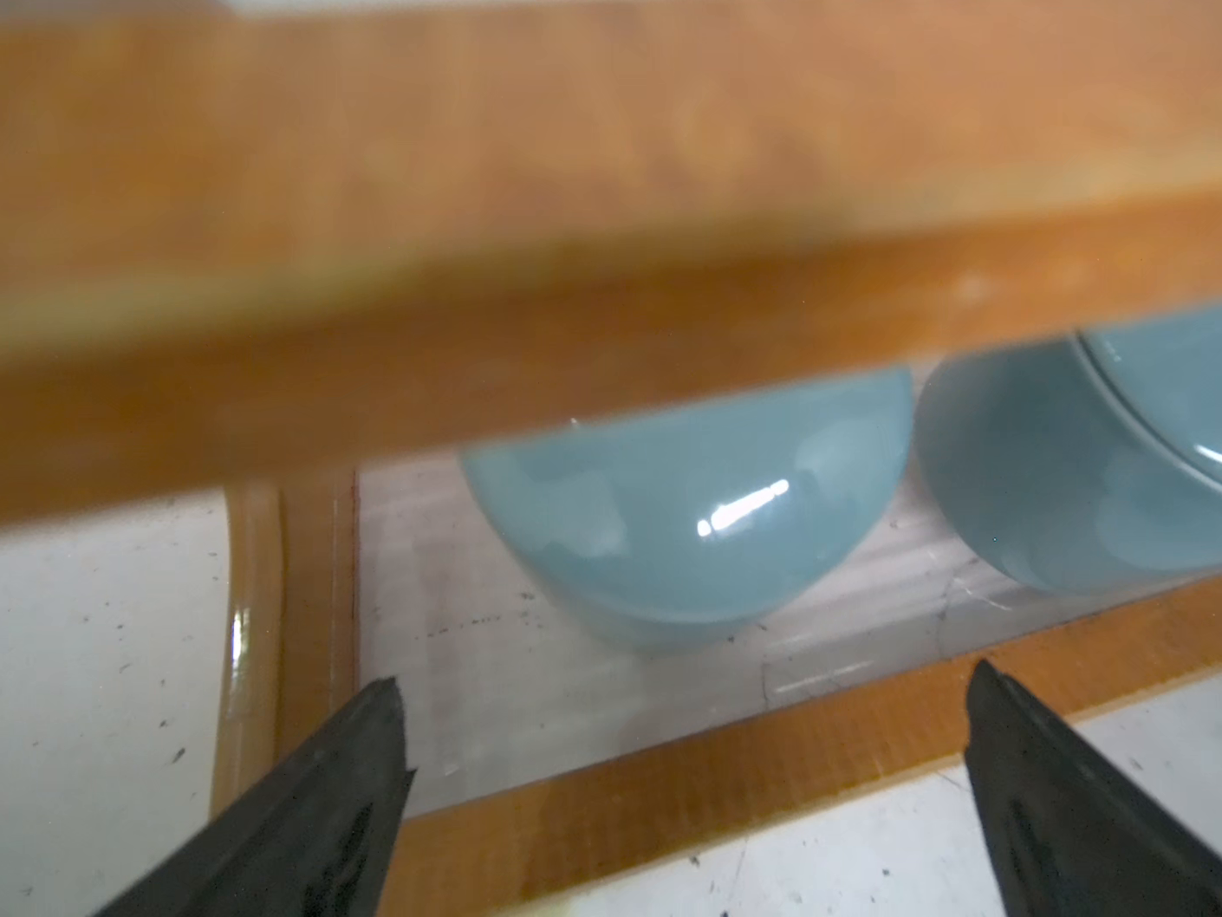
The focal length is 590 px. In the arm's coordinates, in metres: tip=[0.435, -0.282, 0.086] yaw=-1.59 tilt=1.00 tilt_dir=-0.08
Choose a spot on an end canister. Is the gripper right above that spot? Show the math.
End canister: pixel (682, 524)
Spot straight below the gripper: (666, 724)
Error right in the picture: about -0.004 m
Error up in the picture: about 0.019 m
Picture right, in the arm's axes = (cos(yaw), sin(yaw)) = (cos(-1.59), sin(-1.59)) = (-0.019, -1.000)
Picture up, in the arm's axes = (-sin(yaw), cos(yaw)) = (1.000, -0.019)
Move = error right * picture right + error up * picture up = -0.004 * (-0.019, -1.000) + 0.019 * (1.000, -0.019) = (0.019, 0.004) m
Target = tip + move = (0.435, -0.282) + (0.019, 0.004) = (0.454, -0.278) m
Length of the move = sqrt(0.019^2 + 0.004^2) = 0.019 m
Lined up (within 0.02 m)? 0.019 < 0.02, so yes
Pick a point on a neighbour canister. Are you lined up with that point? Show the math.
Neighbour canister: pixel (1175, 464)
Spot straight below the gripper: (666, 724)
Error right in the picture: about 0.080 m
Error up in the picture: about 0.034 m
Picture right, in the arm's axes = (cos(yaw), sin(yaw)) = (cos(-1.59), sin(-1.59)) = (-0.019, -1.000)
Picture up, in the arm's axes = (-sin(yaw), cos(yaw)) = (1.000, -0.019)
Move = error right * picture right + error up * picture up = 0.080 * (-0.019, -1.000) + 0.034 * (1.000, -0.019) = (0.032, -0.081) m
Target = tip + move = (0.435, -0.282) + (0.032, -0.081) = (0.467, -0.363) m
Length of the move = sqrt(0.032^2 + (-0.081)^2) = 0.087 m
Lined up (within 0.02 m)? 0.087 >= 0.02, so no
